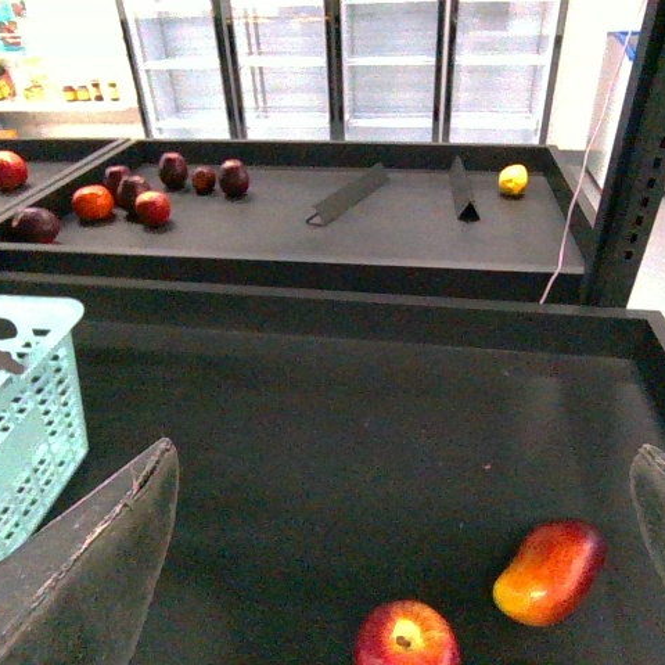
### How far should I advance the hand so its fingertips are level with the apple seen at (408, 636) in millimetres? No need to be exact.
163 mm

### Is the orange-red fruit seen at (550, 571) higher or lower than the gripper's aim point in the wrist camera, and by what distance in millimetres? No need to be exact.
down: 324 mm

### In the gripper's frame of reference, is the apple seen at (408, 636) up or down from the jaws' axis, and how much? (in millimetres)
down: 320 mm

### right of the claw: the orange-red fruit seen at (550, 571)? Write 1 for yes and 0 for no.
1

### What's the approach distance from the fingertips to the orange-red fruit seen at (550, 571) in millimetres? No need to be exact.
221 mm

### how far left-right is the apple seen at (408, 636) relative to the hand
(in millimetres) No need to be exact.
right: 27 mm

